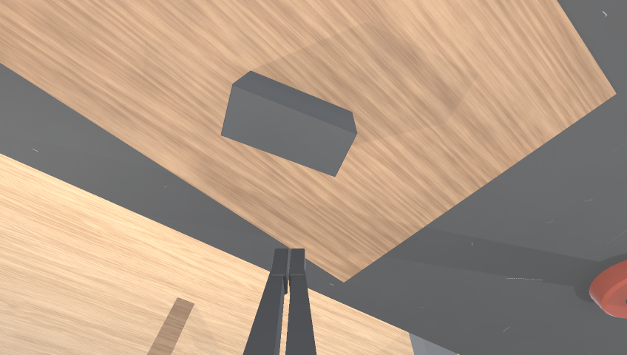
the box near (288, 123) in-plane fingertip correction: 6 millimeters left, 28 millimeters up
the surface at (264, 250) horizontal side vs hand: left
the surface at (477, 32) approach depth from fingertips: 147 millimeters
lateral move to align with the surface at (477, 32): 138 millimeters right
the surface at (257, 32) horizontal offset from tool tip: 32 millimeters left
